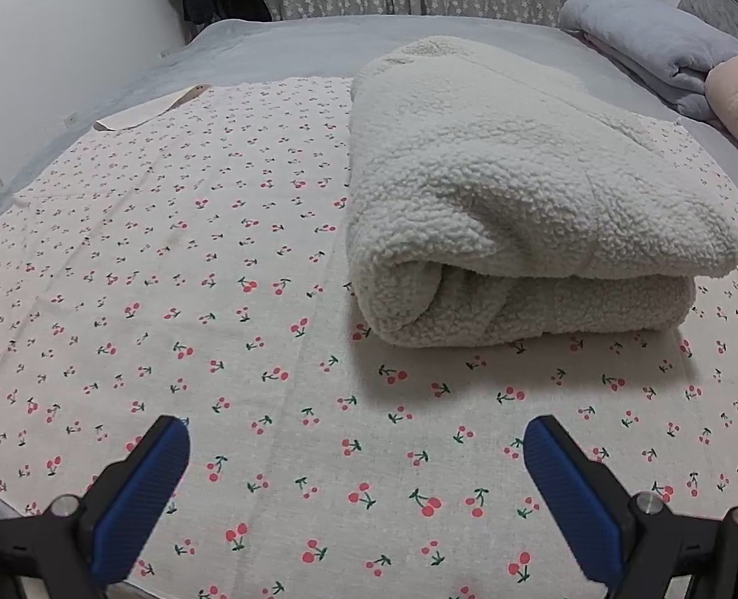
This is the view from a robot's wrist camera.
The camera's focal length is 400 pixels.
What is the Euclidean distance between the surface at [323, 407] and the surface at [128, 502]? I need it in centimetres. Leave out the unit.
16.1
What is the Euclidean distance between the surface at [215, 276] and the surface at [128, 472]? I need it in centimetres. Leave out the unit.
26.1
What is the Euclidean distance between the surface at [261, 329] and the surface at [147, 50]? I need it in centimetres. Leave out the unit.
216.1
Is the surface at [693, 354] nearer the camera than the surface at [147, 50], or is it the reverse?
surface at [693, 354]
Along the optical axis, what's the offset from the surface at [128, 472] to the surface at [261, 329]? I need it in centimetres. Leave out the unit.
19.6
Is the separation between the surface at [128, 502] and the camera under 2.8cm? Answer yes or no.
no
Estimate how far from the lens the surface at [323, 407] is. I need it in centimetres. Leave out the unit.
22.6
